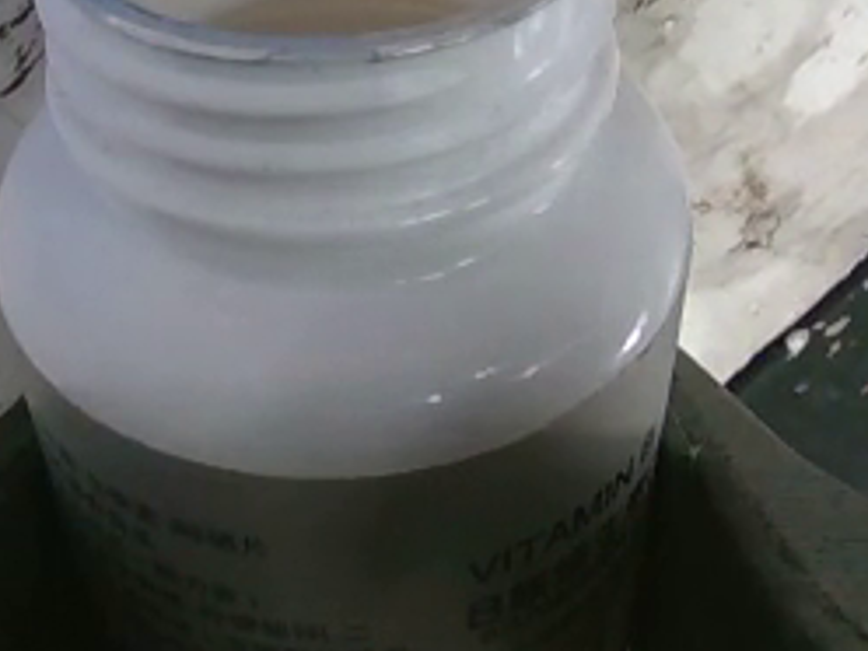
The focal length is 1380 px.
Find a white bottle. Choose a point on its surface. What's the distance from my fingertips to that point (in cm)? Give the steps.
Where the fingertips would meet: at (376, 374), depth ≈ 14.9 cm
White bottle: at (341, 218), depth ≈ 7.9 cm
Ahead = object depth − fingertip depth = 7.9 − 14.9 = -7.0 cm
Right of the fingertips ≈ 0.1 cm
Down from the fingertips ≈ -1.8 cm
Distance = √(ahead² + right² + down²) = √((-7.0)² + 0.1² + (-1.8)²) = 7.2 cm
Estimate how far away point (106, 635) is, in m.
0.113
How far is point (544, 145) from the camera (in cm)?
8.4
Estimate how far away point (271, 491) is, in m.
0.085
